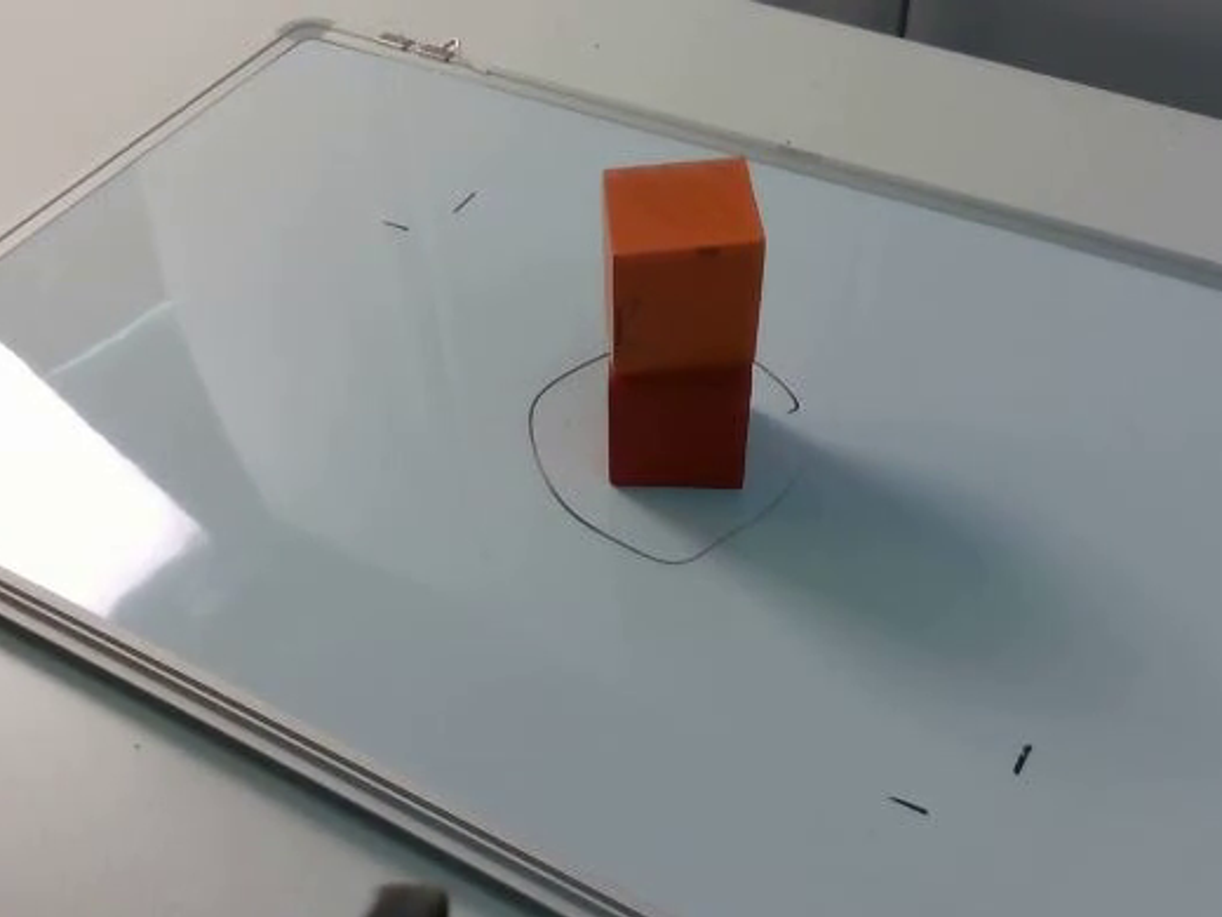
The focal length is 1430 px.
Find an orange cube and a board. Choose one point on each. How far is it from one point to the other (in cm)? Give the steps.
Orange cube: at (685, 236), depth ≈ 45.8 cm
Board: at (889, 723), depth ≈ 45.8 cm
Difference in the image plane ≈ 16.9 cm
Depth difference = 45.8 - 45.8 = 0.0 cm
Straight-line distance = √(difference in the image plane² + depth difference²) = √(16.9² + 0.0²) = 16.9 cm
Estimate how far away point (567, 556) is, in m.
0.512
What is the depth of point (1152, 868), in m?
0.419
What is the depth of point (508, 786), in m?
0.451
